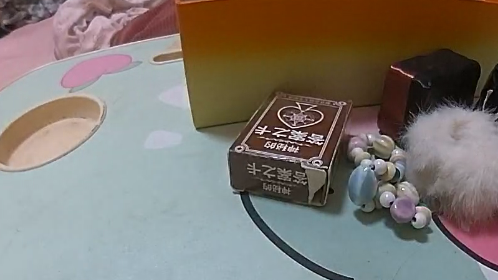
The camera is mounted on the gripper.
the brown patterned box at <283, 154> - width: 0.040 metres
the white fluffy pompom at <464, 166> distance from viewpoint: 0.131 metres
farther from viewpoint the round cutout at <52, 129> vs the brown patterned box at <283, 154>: The round cutout
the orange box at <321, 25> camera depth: 0.166 metres
